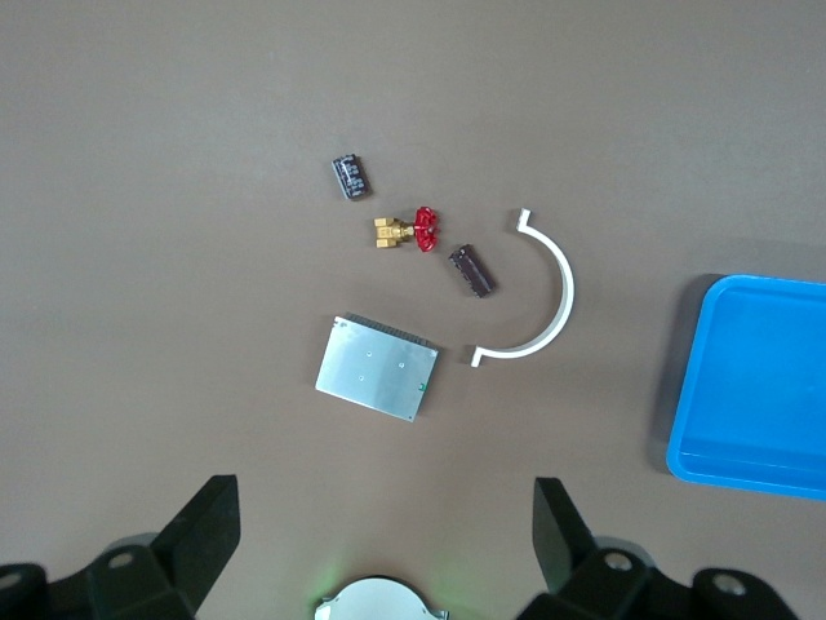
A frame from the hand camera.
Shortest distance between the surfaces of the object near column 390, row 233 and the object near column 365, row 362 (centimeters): 9
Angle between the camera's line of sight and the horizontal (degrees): 78
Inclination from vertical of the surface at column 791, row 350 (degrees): 90
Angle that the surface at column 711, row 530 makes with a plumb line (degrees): 90
